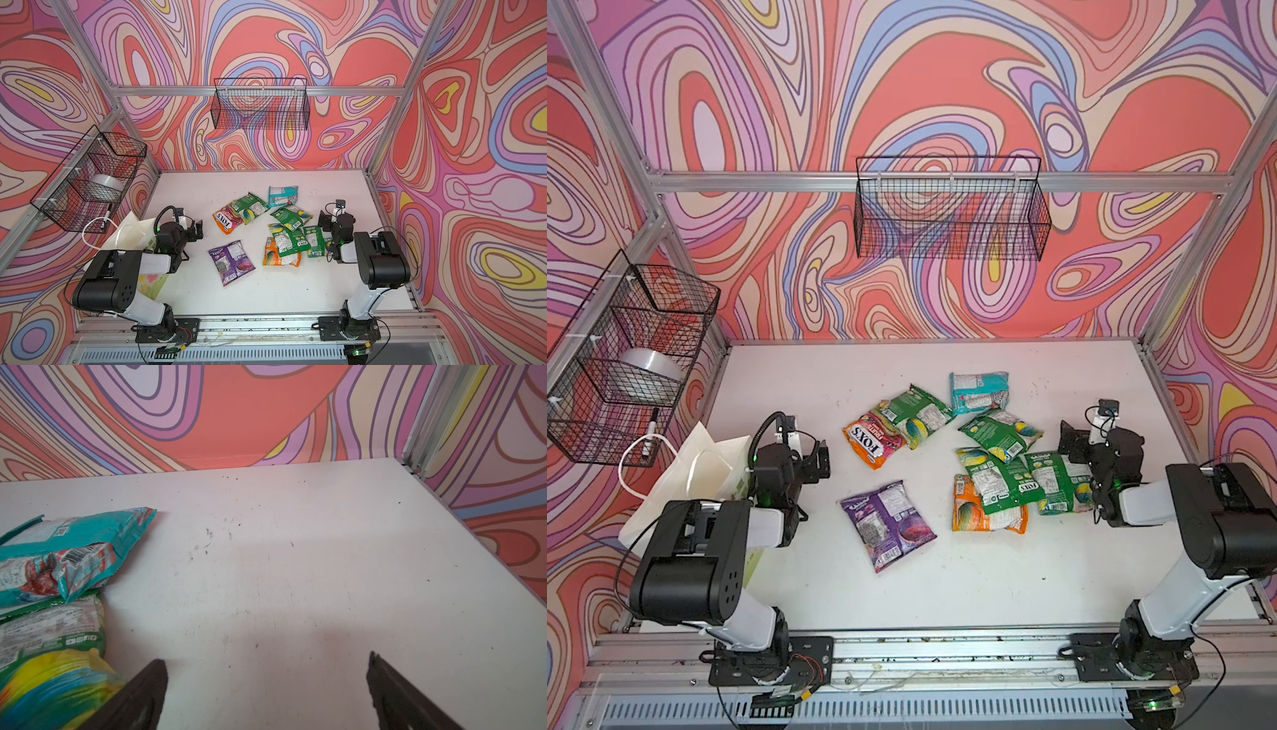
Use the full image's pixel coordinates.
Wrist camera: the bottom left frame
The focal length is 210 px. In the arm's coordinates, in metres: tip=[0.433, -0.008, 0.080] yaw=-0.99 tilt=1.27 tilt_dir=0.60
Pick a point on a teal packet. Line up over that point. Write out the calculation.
Teal packet: pixel (53, 555)
Going straight down, the gripper lands at: (265, 708)
Offset right in the image ≈ -0.178 m
Offset up in the image ≈ 0.094 m
Image right, in the arm's axes = (cos(yaw), sin(yaw)) = (cos(-0.99), sin(-0.99)) = (0.549, -0.836)
Image up, in the arm's axes = (-sin(yaw), cos(yaw)) = (0.836, 0.549)
Move = offset right * image right + offset up * image up = -0.178 * (0.549, -0.836) + 0.094 * (0.836, 0.549) = (-0.019, 0.200) m
New position = tip + move = (0.433, -0.008) + (-0.019, 0.200) = (0.414, 0.192) m
Length of the move = sqrt((-0.019)^2 + 0.200^2) = 0.201 m
Lined up before the move (within 0.02 m)? 0.201 >= 0.02, so no
